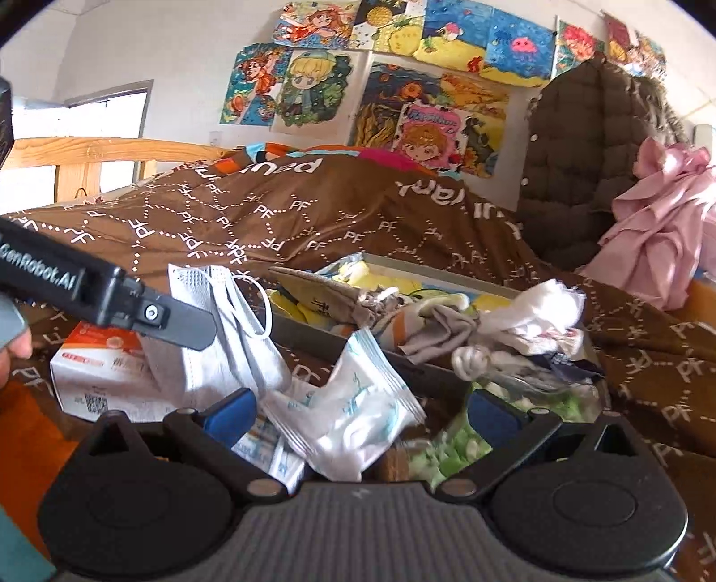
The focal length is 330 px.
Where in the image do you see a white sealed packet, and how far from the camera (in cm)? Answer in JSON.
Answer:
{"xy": [354, 408], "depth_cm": 18.1}

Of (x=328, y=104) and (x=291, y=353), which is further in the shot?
(x=328, y=104)

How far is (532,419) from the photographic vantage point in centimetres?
8.3

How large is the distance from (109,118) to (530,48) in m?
2.02

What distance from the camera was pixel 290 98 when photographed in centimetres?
105.7

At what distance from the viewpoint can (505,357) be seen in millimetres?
242

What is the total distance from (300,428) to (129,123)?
1811mm

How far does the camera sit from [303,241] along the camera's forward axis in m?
0.55

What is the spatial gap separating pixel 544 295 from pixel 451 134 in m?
0.99

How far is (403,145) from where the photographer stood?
41.73 inches

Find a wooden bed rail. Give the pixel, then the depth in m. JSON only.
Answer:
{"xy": [112, 152], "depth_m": 0.499}

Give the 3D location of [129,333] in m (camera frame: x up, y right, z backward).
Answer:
(-0.016, -0.160, -0.187)

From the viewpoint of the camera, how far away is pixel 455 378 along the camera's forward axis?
0.25 metres

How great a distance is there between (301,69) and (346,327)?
1185 millimetres

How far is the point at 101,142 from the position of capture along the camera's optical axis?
45.3 centimetres

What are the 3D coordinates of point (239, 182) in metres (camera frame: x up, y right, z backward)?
(0.281, -0.271, -0.656)

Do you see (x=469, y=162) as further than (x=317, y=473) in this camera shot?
Yes

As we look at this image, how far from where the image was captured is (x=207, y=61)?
1022mm

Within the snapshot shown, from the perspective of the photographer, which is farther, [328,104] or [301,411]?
[328,104]
